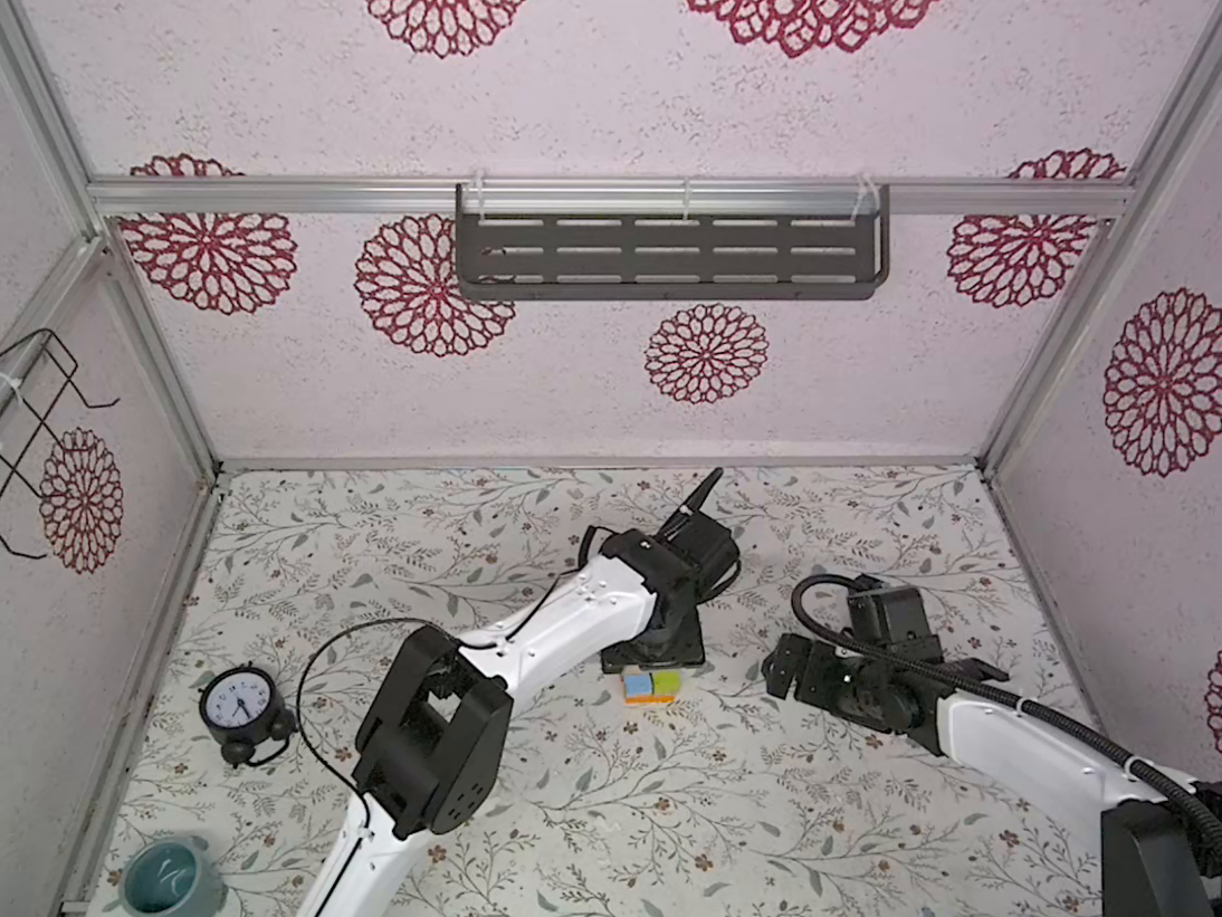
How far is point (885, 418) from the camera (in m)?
1.242
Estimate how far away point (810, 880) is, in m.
0.860
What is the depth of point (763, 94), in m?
0.882
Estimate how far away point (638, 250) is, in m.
0.957
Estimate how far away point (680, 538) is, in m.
0.789
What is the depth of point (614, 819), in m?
0.899
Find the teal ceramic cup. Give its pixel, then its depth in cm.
(166, 881), 84.1 cm
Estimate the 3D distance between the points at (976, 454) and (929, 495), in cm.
14.2
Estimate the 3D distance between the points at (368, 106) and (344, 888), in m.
0.771
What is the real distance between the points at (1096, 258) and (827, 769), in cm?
69.8
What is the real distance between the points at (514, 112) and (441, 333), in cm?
30.7
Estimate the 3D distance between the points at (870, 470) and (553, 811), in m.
0.703
